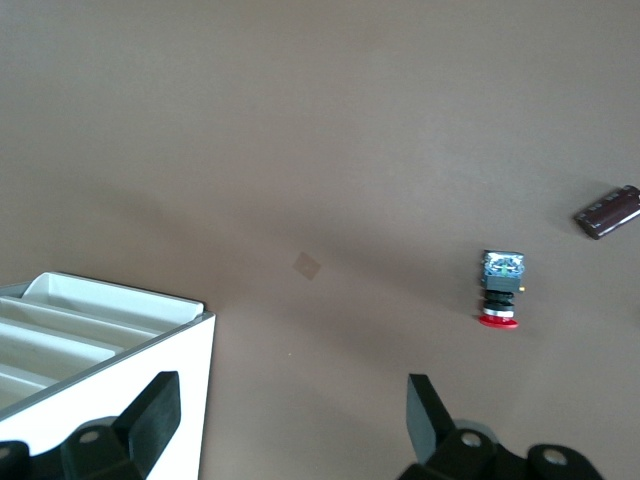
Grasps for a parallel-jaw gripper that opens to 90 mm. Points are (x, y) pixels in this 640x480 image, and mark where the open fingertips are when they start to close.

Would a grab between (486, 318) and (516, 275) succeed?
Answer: No

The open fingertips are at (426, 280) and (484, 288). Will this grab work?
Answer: No

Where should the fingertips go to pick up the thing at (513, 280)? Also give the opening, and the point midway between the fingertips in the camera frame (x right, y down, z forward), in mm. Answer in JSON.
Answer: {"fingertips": [[469, 283], [531, 288]], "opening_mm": 61, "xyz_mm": [188, 47, 407]}

